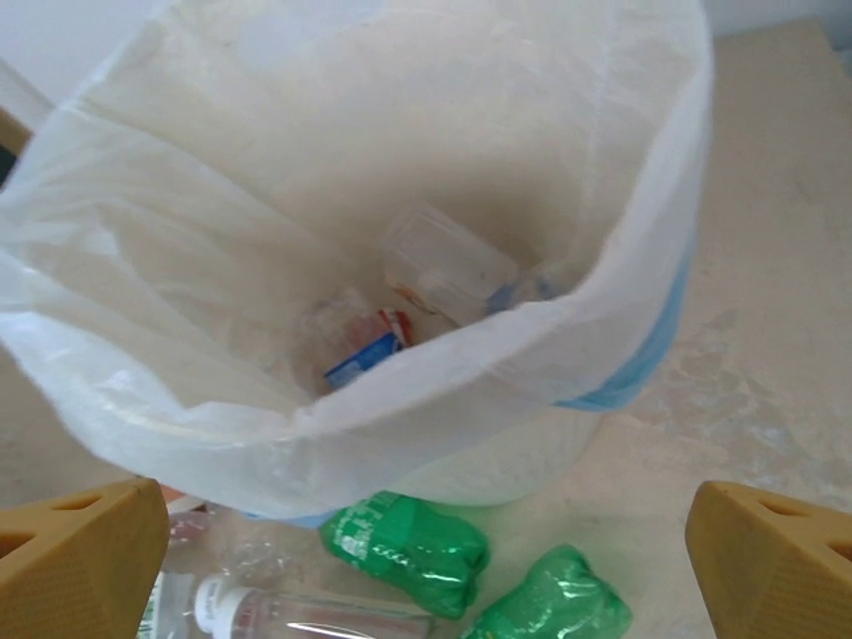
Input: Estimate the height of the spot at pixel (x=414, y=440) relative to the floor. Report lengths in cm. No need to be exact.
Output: about 29 cm
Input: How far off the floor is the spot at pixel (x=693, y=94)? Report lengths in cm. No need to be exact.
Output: about 30 cm
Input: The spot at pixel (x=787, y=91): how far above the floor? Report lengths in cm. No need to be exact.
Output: about 0 cm
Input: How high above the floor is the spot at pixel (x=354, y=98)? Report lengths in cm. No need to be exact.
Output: about 21 cm
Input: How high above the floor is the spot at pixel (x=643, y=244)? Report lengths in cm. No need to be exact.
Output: about 30 cm
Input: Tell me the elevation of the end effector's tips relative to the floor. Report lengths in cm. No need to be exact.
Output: about 32 cm
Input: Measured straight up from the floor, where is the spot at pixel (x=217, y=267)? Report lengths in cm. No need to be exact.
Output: about 20 cm
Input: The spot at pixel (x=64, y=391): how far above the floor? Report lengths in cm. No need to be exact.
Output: about 30 cm
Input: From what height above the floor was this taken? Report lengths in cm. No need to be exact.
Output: about 42 cm
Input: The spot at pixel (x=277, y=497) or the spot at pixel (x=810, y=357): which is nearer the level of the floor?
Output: the spot at pixel (x=810, y=357)
